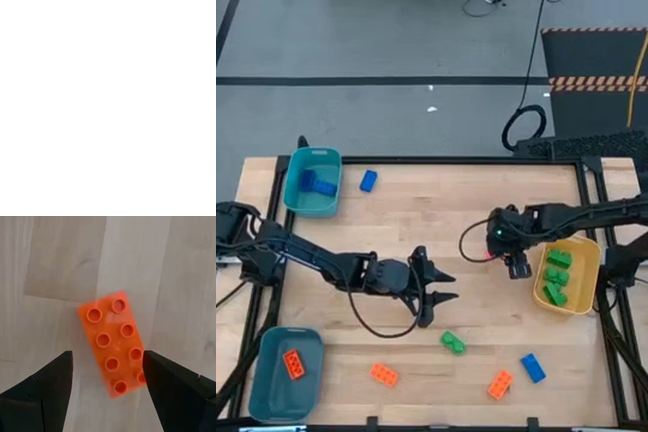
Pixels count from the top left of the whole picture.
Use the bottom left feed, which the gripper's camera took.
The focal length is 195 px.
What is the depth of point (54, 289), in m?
0.127
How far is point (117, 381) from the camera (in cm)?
12.2
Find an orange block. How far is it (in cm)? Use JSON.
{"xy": [115, 344], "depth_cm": 12.4}
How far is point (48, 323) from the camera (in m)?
0.128
